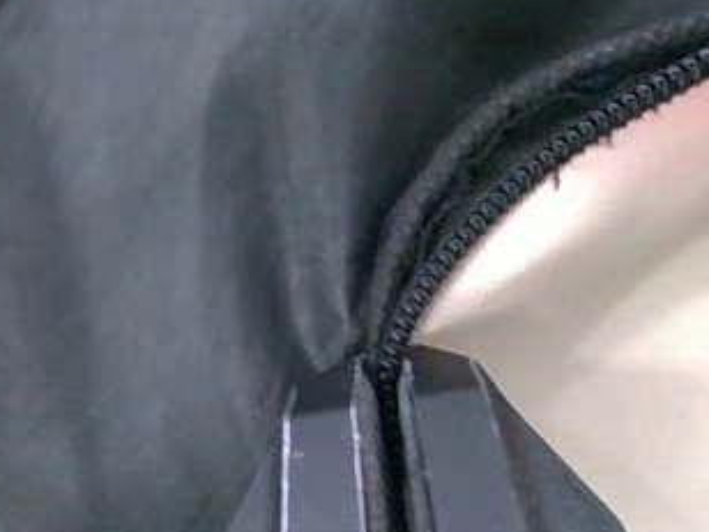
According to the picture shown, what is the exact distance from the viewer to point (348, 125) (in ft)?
0.33

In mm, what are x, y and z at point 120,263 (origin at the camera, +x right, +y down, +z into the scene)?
(-29, 0, 111)

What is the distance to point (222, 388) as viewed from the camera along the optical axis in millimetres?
101

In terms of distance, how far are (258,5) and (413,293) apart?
0.04m

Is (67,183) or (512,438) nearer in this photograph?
(512,438)

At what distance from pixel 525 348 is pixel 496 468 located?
0.04 m

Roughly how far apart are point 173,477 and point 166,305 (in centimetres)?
2.0

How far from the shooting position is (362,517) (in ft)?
0.23

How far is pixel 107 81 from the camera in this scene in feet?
0.40

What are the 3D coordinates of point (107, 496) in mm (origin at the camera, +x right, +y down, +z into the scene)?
(-29, 27, 103)

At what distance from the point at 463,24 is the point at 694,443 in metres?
0.06

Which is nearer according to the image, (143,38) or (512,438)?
(512,438)

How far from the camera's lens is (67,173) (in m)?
0.12

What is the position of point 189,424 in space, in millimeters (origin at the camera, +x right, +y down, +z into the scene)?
(-19, 18, 101)

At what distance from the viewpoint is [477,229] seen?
0.10 meters

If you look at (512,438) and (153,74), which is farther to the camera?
(153,74)

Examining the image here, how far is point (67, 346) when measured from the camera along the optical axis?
0.364 feet

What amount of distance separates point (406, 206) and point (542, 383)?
3.0 centimetres

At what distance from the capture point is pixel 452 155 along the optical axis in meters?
0.10

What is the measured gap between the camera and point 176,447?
10.1cm

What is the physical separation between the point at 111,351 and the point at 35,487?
0.02 m
